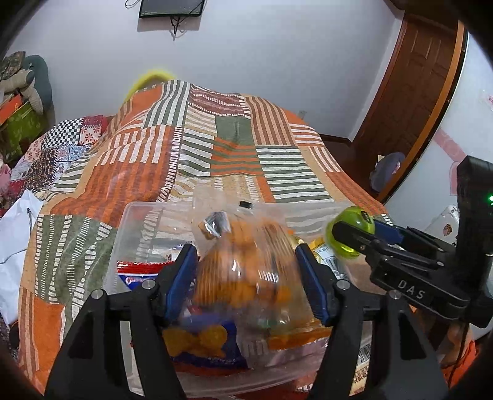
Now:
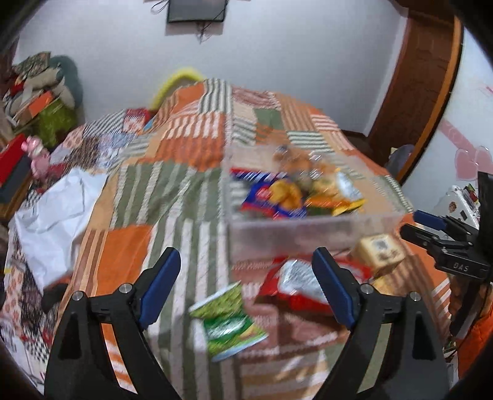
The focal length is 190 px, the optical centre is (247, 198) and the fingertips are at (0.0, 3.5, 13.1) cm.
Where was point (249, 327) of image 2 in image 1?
out of view
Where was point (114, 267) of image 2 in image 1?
[43, 341]
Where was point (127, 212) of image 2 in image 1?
[43, 279]
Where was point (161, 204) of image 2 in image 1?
[68, 280]
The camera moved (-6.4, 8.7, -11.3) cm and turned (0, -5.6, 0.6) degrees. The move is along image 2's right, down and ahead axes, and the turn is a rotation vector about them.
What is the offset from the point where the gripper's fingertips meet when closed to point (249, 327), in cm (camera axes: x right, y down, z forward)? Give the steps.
In image 1: out of view, so can't triangulate
Depth ~ 15.1 cm
Right of the camera ~ 0.2 cm
Down from the camera ~ 12.4 cm
From the fingertips = (right, down, depth) - fingertips = (0.2, 12.4, 15.1) - (0.0, 3.5, 13.1) = (0.2, 8.9, 2.0) cm
Would closing now pinch that exact spot? no
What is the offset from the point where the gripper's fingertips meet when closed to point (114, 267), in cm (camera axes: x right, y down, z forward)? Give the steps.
In image 1: (43, 341)
Lens distortion: too large to triangulate
Depth ~ 20.4 cm
Right of the camera ~ -18.6 cm
Down from the camera ~ 9.7 cm
From the fingertips = (right, down, depth) - fingertips = (-18.6, 9.7, 20.4) - (0.0, 3.5, 13.1) = (-18.6, 6.2, 7.3) cm
Would closing now pinch that exact spot? no
